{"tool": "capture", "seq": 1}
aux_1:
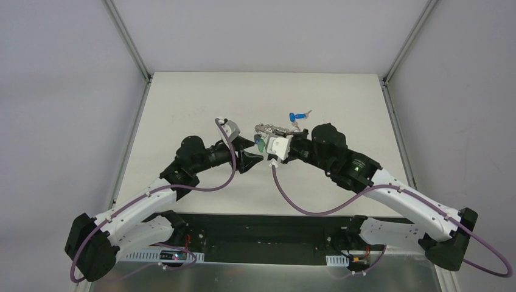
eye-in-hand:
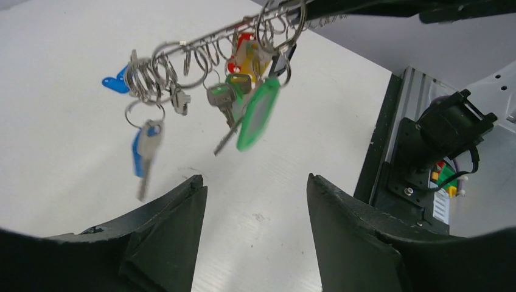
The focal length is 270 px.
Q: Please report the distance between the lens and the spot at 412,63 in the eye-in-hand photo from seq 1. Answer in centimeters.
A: 66.5
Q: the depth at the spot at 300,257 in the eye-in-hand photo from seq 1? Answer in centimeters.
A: 34.9
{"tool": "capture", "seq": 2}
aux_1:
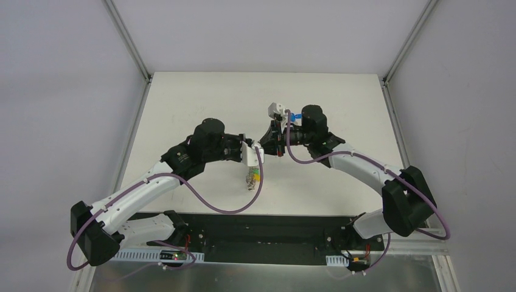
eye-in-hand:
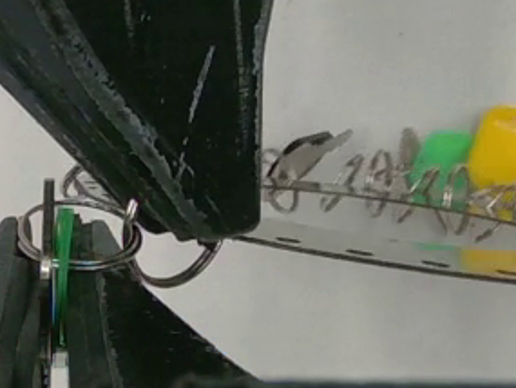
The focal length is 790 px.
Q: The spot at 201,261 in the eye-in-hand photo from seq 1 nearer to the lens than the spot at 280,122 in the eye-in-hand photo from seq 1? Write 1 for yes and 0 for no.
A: 1
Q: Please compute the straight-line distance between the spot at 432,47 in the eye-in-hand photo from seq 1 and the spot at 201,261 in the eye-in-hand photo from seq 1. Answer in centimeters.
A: 68.0
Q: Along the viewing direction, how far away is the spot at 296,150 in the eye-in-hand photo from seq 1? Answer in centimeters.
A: 44.5
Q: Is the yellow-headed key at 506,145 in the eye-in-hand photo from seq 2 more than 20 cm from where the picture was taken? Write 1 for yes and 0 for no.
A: 1
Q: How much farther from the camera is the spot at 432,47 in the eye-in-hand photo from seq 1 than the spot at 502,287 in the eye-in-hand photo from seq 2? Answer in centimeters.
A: 29.3
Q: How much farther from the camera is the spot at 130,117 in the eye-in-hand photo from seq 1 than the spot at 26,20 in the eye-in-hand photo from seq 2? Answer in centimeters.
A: 31.2
